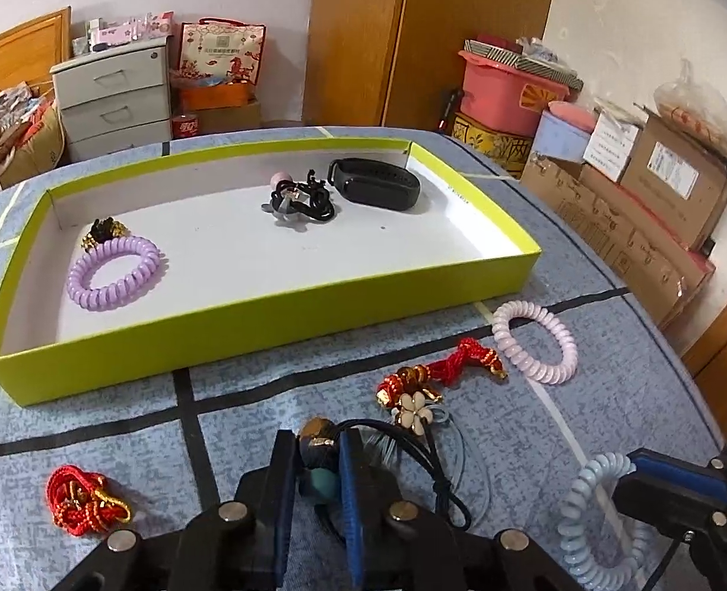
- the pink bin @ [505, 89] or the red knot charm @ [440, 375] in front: The red knot charm
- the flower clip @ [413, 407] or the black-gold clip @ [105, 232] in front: The flower clip
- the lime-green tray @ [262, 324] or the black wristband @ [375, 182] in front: The lime-green tray
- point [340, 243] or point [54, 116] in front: Point [340, 243]
